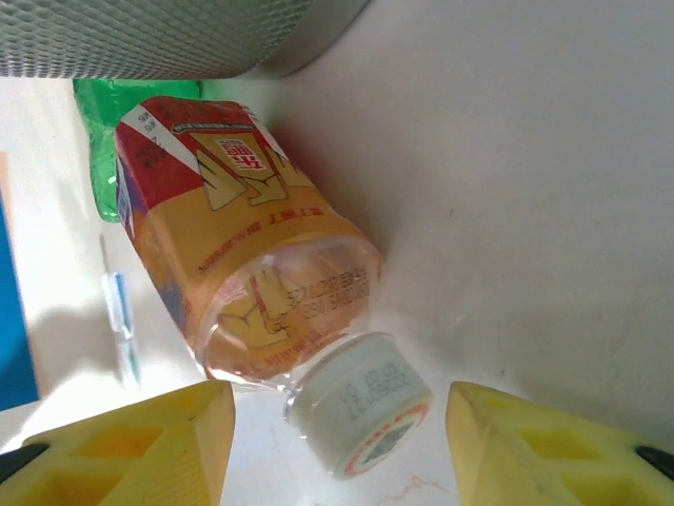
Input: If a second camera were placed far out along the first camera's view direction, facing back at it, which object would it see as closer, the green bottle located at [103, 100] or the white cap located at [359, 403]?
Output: the green bottle
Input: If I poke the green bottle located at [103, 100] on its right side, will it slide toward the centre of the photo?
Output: no
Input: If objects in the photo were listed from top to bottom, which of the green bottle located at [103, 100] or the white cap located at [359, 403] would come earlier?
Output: the green bottle
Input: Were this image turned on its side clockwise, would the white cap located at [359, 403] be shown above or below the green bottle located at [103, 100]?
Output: below
